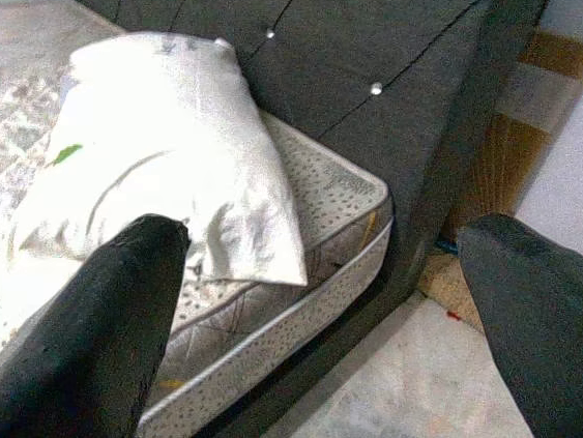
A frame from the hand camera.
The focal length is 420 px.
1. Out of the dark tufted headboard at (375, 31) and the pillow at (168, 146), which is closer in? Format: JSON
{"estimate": "pillow"}
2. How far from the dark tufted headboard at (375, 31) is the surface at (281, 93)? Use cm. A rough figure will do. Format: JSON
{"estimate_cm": 25}
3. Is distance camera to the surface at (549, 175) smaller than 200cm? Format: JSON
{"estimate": true}
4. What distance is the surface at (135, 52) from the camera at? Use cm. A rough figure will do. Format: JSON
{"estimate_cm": 67}
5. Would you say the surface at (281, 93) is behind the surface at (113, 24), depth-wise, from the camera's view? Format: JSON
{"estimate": false}
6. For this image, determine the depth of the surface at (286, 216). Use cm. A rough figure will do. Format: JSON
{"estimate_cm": 50}
